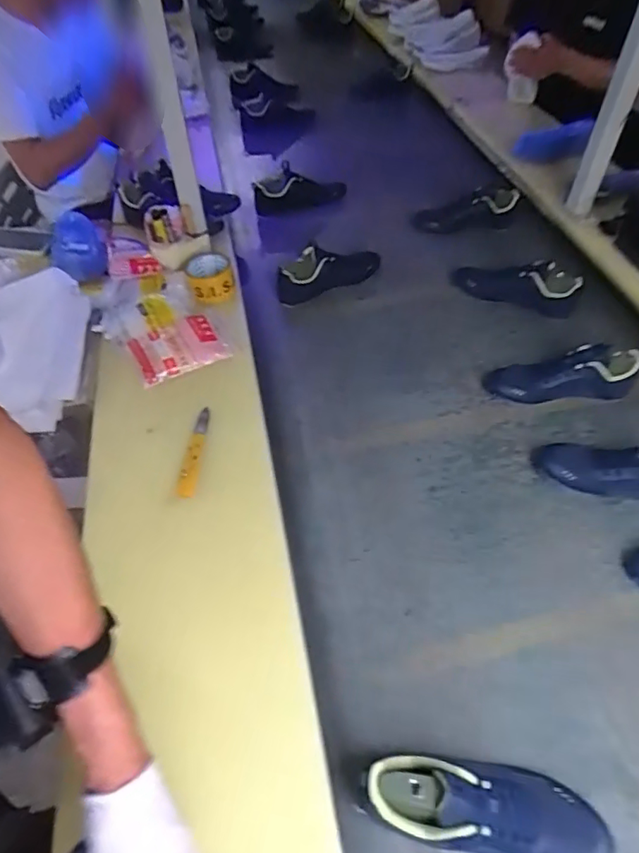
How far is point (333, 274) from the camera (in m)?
1.033
